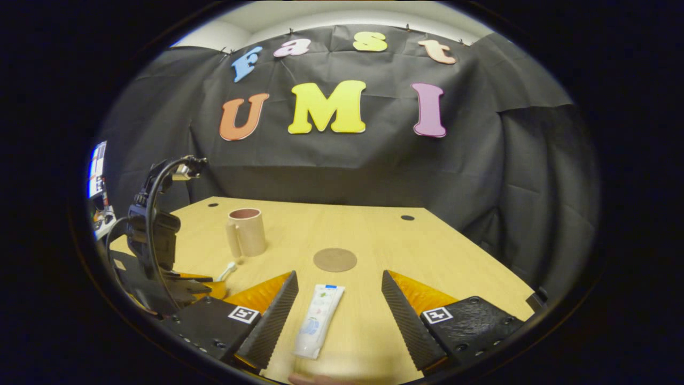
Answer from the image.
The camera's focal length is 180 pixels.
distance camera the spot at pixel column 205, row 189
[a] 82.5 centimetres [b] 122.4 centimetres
a
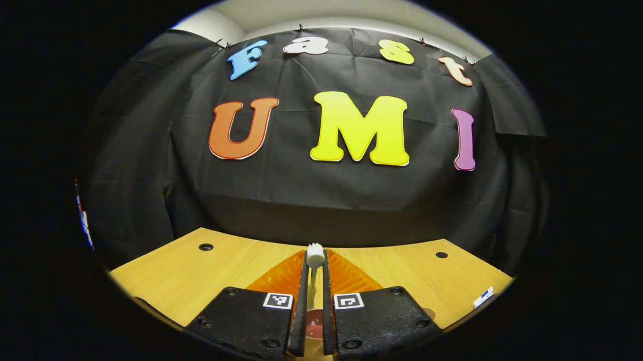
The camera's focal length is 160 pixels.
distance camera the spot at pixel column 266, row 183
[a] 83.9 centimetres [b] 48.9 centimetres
b
